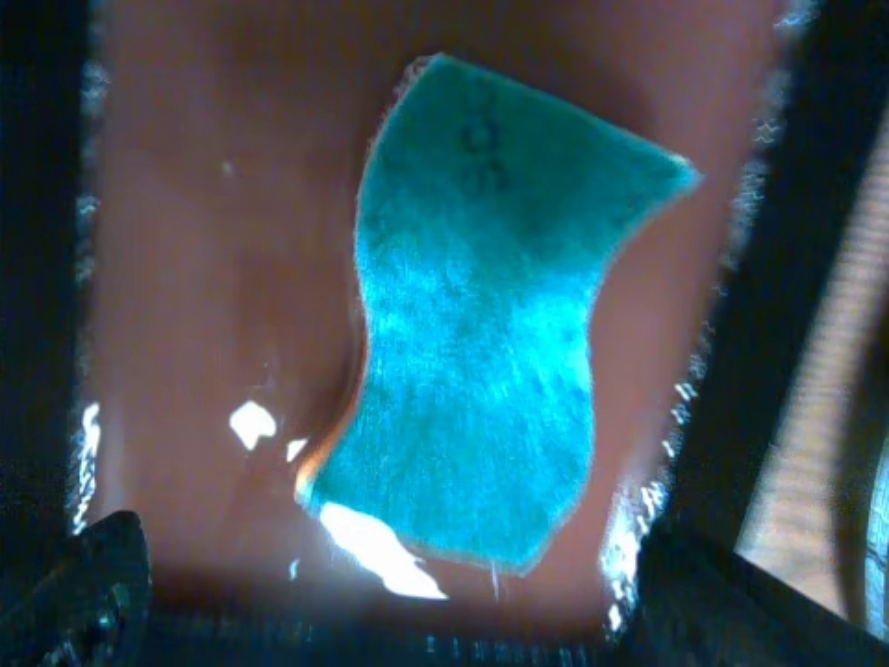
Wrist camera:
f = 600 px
**Question:** Tell me whether the jaws would still fall short of the teal sponge once pushed 100 mm along their axis.
**Answer:** no

**Question:** Please state the horizontal and vertical adjustment that aligns the gripper's axis with the teal sponge. I need it in millimetres. No need to be exact.
**Answer:** 23 to the right, then 11 up

